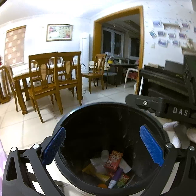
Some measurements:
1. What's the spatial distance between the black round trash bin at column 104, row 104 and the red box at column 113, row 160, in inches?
9.8
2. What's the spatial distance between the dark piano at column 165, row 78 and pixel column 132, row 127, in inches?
48.3
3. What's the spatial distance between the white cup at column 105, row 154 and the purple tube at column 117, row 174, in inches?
4.5
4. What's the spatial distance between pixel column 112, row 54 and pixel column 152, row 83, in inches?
118.9
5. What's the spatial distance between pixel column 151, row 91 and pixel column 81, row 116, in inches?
51.4
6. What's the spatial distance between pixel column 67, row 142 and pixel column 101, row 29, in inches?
158.7
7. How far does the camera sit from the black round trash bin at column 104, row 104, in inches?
12.0
